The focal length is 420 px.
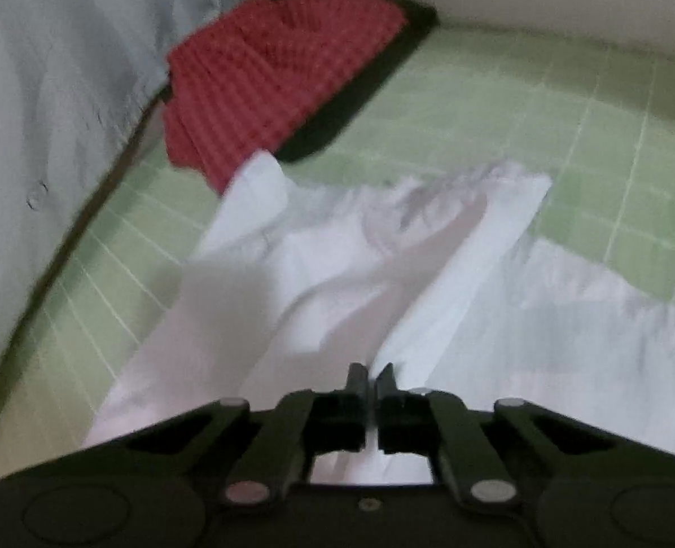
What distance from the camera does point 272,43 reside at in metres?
0.39

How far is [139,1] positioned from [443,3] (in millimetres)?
369

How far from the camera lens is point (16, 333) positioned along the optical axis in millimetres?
446

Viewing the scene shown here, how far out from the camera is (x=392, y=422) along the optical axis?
3.61 inches

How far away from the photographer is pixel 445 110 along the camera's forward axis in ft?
1.03

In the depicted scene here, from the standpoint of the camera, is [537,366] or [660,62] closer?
[537,366]

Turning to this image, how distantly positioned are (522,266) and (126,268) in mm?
364

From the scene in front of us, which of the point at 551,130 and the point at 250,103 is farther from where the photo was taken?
the point at 250,103

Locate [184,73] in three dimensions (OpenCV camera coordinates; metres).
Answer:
(-0.173, -0.218, 0.403)

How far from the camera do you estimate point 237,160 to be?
36.0 cm

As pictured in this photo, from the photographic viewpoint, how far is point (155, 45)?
451 mm

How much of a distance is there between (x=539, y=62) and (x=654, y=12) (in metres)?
0.12

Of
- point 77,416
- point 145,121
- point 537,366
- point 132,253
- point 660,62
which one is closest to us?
point 537,366

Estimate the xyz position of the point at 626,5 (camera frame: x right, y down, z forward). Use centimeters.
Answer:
(24.3, -23.3, 24.0)

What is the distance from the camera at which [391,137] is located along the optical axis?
0.32m

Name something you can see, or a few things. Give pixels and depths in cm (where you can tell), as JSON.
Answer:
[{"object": "white garment", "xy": [365, 260]}, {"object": "folded red checked garment", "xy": [275, 68], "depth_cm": 38.0}, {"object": "green gridded mat", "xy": [647, 147], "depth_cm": 21.7}]

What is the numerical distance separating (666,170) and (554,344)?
5.79 inches

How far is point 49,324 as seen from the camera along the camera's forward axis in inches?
16.14
